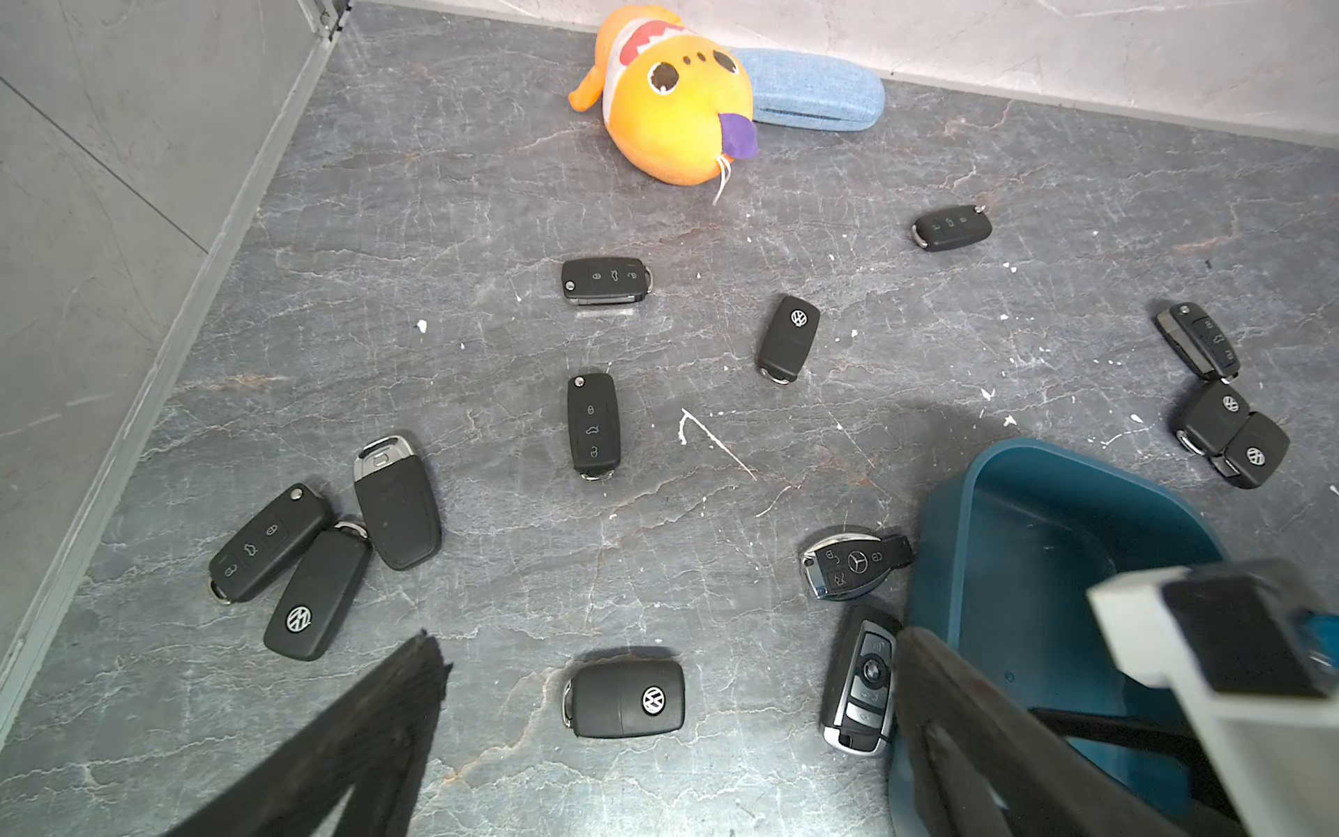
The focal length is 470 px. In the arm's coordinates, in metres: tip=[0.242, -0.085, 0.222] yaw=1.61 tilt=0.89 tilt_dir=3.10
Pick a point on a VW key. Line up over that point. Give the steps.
VW key: at (625, 698)
Where the gripper would land: (631, 637)
Gap right in the picture ~ -0.003 m
Gap up in the picture ~ -0.029 m
Picture right, in the arm's axes = (cos(yaw), sin(yaw)) = (cos(1.61), sin(1.61)) = (-0.039, 0.999)
Picture up, in the arm's axes = (-sin(yaw), cos(yaw)) = (-0.999, -0.039)
Move = gap right * picture right + gap up * picture up = -0.003 * (-0.039, 0.999) + (-0.029) * (-0.999, -0.039) = (0.029, -0.002) m
Goal = tip + move = (0.242, -0.085) + (0.029, -0.002) = (0.271, -0.087) m
Distance to move = sqrt(0.029**2 + (-0.002)**2) = 0.029 m
Lined up already (within 0.02 m)? 0.029 >= 0.02, so no
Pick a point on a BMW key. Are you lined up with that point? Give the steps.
BMW key: at (863, 680)
Where the gripper would land: (631, 637)
Gap right in the picture ~ 0.135 m
Gap up in the picture ~ -0.021 m
Picture right, in the arm's axes = (cos(yaw), sin(yaw)) = (cos(1.61), sin(1.61)) = (-0.039, 0.999)
Picture up, in the arm's axes = (-sin(yaw), cos(yaw)) = (-0.999, -0.039)
Move = gap right * picture right + gap up * picture up = 0.135 * (-0.039, 0.999) + (-0.021) * (-0.999, -0.039) = (0.016, 0.136) m
Goal = tip + move = (0.242, -0.085) + (0.016, 0.136) = (0.258, 0.051) m
Distance to move = sqrt(0.016**2 + 0.136**2) = 0.137 m
Lined up (within 0.02 m)? 0.137 >= 0.02, so no
